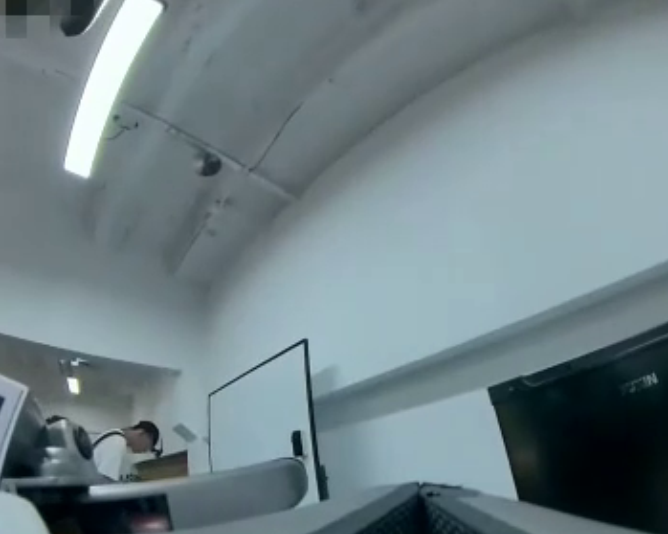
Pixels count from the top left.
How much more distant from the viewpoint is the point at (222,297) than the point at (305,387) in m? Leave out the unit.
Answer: 1.615
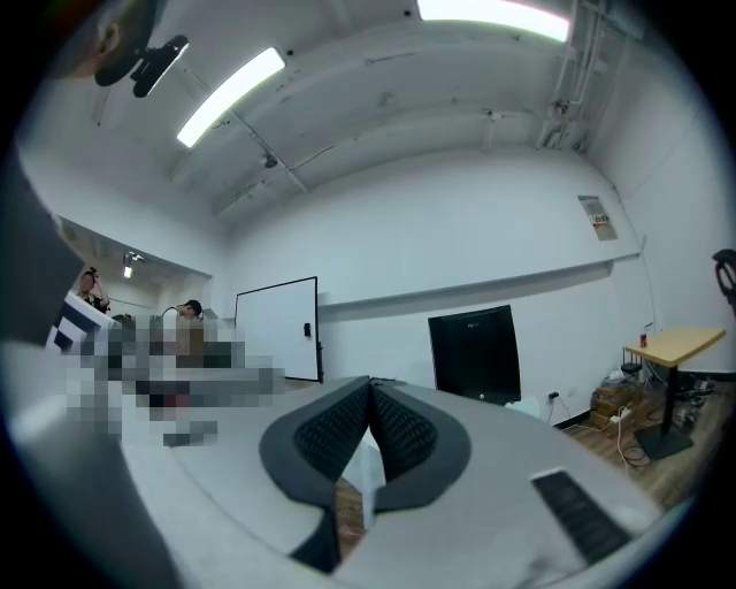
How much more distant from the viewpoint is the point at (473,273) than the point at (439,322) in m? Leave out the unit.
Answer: 0.466
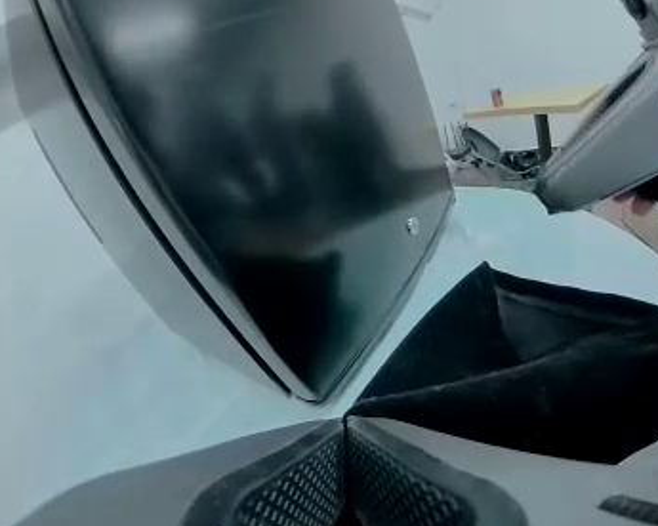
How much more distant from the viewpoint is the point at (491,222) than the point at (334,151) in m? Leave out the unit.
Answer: 0.157
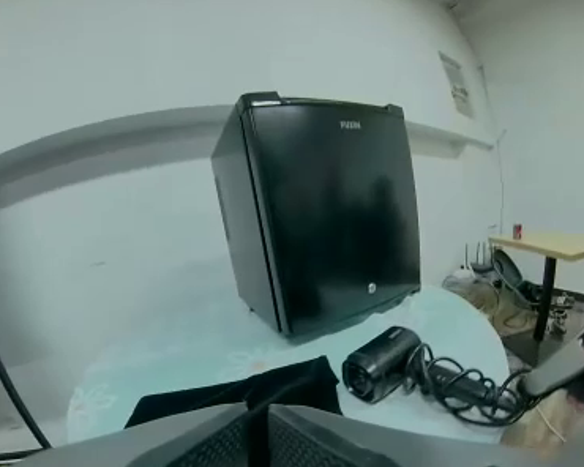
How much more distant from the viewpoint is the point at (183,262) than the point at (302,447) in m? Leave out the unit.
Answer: 0.848
